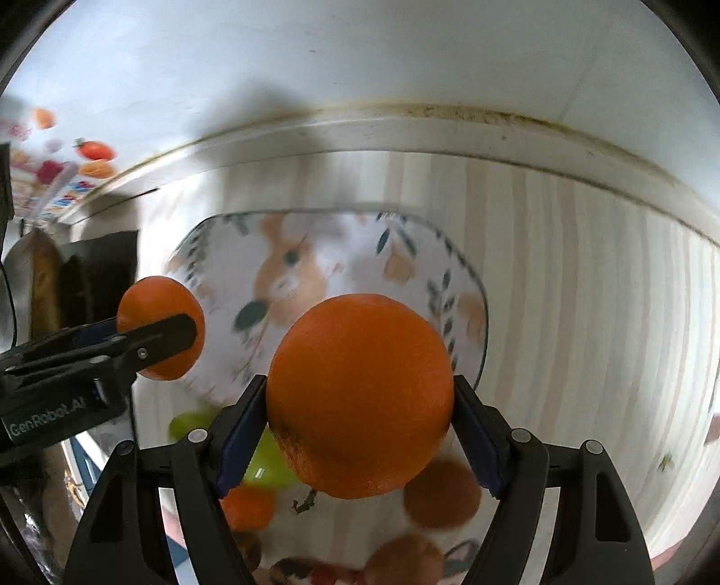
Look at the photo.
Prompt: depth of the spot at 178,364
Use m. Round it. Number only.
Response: 0.13

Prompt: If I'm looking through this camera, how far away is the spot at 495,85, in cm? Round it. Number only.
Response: 11

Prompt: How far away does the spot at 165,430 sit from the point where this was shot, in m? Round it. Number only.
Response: 0.25

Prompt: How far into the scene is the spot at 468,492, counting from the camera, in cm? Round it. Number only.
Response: 14

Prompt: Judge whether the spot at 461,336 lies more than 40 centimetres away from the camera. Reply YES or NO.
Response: NO

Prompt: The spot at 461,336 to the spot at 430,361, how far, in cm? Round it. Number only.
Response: 9

